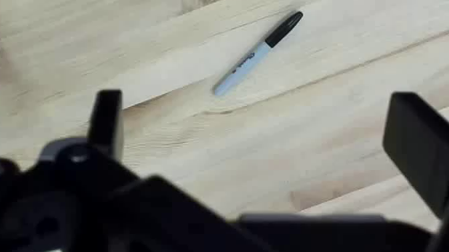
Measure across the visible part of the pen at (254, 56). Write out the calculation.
Real size: about 13.5 cm
Endpoints: (216, 95), (300, 11)
Size in the image = sqrt((300 - 216)^2 + (95 - 11)^2) = 119 px
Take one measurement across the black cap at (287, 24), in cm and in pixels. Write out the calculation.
Real size: about 5.0 cm
Endpoints: (268, 44), (300, 12)
Size in the image = sqrt((300 - 268)^2 + (44 - 12)^2) = 45 px
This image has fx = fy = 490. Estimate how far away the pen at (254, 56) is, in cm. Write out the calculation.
Distance = focal length * real size / size in the image = 490 * 13.5 / 119 = 55.6 cm
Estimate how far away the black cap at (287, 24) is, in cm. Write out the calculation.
Distance = focal length * real size / size in the image = 490 * 5.0 / 45 = 54.4 cm
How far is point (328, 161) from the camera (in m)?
0.650
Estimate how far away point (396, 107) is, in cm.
15.4
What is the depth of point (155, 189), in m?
0.095
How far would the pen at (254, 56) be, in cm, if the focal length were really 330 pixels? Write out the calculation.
Distance = focal length * real size / size in the image = 330 * 13.5 / 119 = 37.4 cm
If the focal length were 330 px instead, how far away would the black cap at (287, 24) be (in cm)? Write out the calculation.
Distance = focal length * real size / size in the image = 330 * 5.0 / 45 = 36.7 cm
